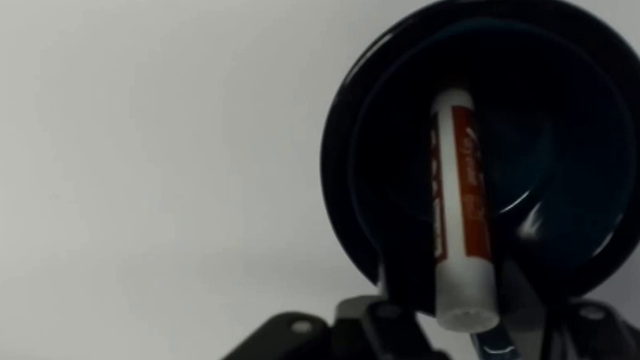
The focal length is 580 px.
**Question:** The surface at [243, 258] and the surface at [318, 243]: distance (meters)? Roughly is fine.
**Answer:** 0.04

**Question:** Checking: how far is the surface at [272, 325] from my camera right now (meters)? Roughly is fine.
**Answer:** 0.12

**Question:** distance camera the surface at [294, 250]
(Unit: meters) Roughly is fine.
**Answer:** 0.28

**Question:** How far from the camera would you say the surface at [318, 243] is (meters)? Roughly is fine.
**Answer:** 0.28

